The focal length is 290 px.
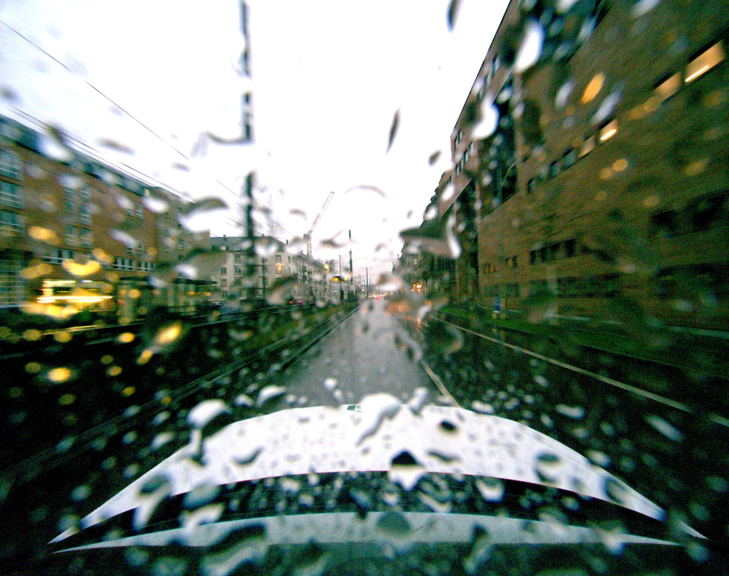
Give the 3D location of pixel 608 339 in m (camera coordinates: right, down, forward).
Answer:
(7.40, 1.54, 8.77)

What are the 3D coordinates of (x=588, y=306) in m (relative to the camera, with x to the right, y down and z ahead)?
(10.38, 0.85, 13.40)

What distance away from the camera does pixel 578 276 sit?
1405 cm

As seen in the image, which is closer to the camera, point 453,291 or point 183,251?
point 453,291

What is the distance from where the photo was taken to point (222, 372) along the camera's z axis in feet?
15.7

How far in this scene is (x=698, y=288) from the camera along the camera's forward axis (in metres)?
8.82

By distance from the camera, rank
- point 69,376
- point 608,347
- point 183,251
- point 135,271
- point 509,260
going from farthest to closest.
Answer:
point 183,251, point 135,271, point 509,260, point 608,347, point 69,376

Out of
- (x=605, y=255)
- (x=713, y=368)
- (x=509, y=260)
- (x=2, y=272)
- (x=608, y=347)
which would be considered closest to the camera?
(x=713, y=368)

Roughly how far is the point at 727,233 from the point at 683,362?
485 cm

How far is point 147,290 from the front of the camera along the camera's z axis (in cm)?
1877

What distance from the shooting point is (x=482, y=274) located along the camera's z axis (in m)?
27.3

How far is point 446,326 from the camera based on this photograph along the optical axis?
4362 centimetres

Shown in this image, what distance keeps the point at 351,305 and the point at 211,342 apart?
26.5m

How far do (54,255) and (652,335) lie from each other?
4895 cm

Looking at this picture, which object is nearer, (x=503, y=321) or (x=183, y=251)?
(x=503, y=321)

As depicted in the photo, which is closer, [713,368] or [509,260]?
[713,368]

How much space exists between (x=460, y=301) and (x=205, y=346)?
34.2 metres

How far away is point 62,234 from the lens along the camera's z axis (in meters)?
32.5

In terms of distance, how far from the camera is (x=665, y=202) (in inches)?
383

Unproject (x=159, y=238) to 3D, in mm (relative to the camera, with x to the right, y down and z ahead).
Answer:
(-32158, -7574, 46185)

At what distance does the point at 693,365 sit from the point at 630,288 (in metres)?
6.52

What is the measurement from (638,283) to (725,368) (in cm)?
634

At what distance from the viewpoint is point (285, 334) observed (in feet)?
27.0
